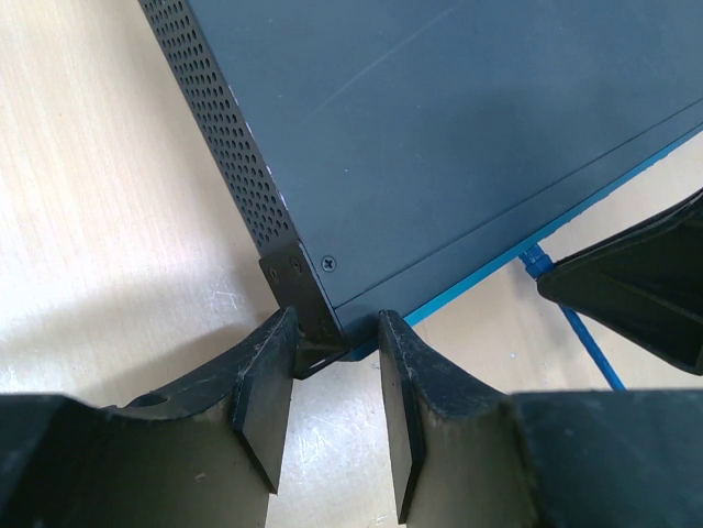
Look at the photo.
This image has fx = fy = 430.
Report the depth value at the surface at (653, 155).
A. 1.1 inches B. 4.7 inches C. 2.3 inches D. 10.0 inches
D
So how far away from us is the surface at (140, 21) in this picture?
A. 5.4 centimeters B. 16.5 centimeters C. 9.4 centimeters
B
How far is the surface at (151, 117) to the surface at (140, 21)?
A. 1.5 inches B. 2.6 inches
A
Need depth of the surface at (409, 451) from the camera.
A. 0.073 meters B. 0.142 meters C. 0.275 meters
A
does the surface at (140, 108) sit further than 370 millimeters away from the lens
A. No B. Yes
A
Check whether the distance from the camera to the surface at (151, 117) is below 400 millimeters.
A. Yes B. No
A
